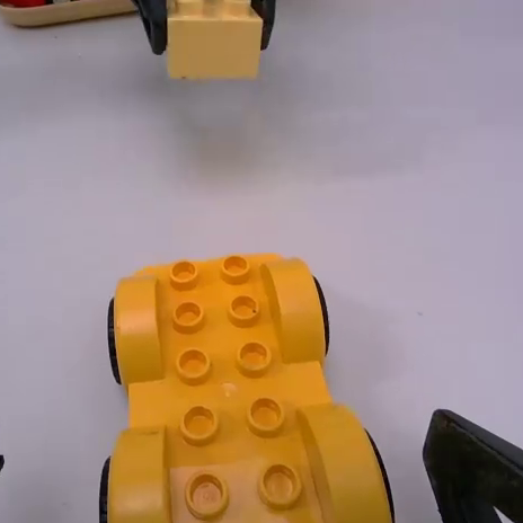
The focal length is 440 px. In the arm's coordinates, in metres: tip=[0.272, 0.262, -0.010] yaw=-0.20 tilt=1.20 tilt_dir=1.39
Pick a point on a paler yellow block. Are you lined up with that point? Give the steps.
Paler yellow block: at (214, 34)
Spot straight below the gripper: (212, 453)
Gap right in the image: about 0.003 m
Gap up in the image: about 0.119 m
Image right, in the arm's axes = (cos(yaw), sin(yaw)) = (cos(-0.20), sin(-0.20)) = (0.980, -0.199)
Image up, in the arm's axes = (-sin(yaw), cos(yaw)) = (0.199, 0.980)
Move = gap right * image right + gap up * image up = 0.003 * (0.980, -0.199) + 0.119 * (0.199, 0.980) = (0.027, 0.116) m
Goal = tip + move = (0.272, 0.262) + (0.027, 0.116) = (0.299, 0.378) m
Length of the move = sqrt(0.027^2 + 0.116^2) = 0.119 m
Lined up (within 0.02 m)? 0.119 >= 0.02, so no
